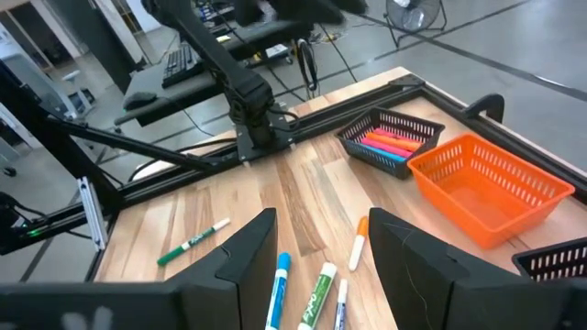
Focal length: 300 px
Would the gripper have to move left or right to meet the light green marker at column 215, row 228? Reply in plain English. Answer: For alignment with the light green marker at column 215, row 228, the direction of travel is left.
How big is the sideways gap from the hand to the orange-capped marker at column 355, row 250, and which way? (Unit: centimeters) Reply in plain English. Answer: Compared with the fingertips, the orange-capped marker at column 355, row 250 sits off to the side by 7.1 centimeters right.
What's the remaining forward stroke to the light green marker at column 215, row 228? (Unit: centimeters) Reply in plain English. Answer: The along-axis distance from the fingertips to the light green marker at column 215, row 228 works out to 35.4 centimeters.
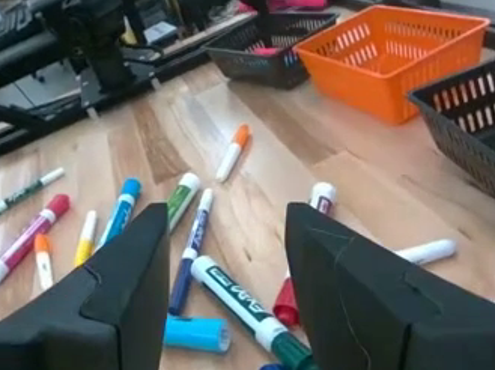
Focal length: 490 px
Would the gripper have to move left or right to meet the blue marker at column 130, row 187? Reply in plain English. Answer: For alignment with the blue marker at column 130, row 187, the direction of travel is left.
How big is the sideways gap from the hand to the orange marker at column 44, row 260, and which way? (Unit: centimeters) Reply in plain English. Answer: Compared with the fingertips, the orange marker at column 44, row 260 sits off to the side by 13.3 centimeters left.
What's the remaining forward stroke to the orange marker at column 44, row 260? (Unit: centimeters) Reply in plain English. Answer: The along-axis distance from the fingertips to the orange marker at column 44, row 260 works out to 27.1 centimeters.
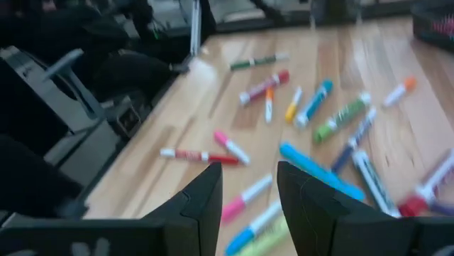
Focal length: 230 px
Would the gripper have to move left or right to meet the blue marker at column 306, row 113? Reply in plain English. Answer: For alignment with the blue marker at column 306, row 113, the direction of travel is right.
How big is the sideways gap from the hand to the orange marker at column 268, row 102, and which way? (Unit: centimeters) Reply in plain English. Answer: Compared with the fingertips, the orange marker at column 268, row 102 sits off to the side by 5.9 centimeters right.
What's the remaining forward stroke to the blue marker at column 306, row 113? (Unit: centimeters) Reply in plain English. Answer: The along-axis distance from the fingertips to the blue marker at column 306, row 113 works out to 24.7 centimeters.
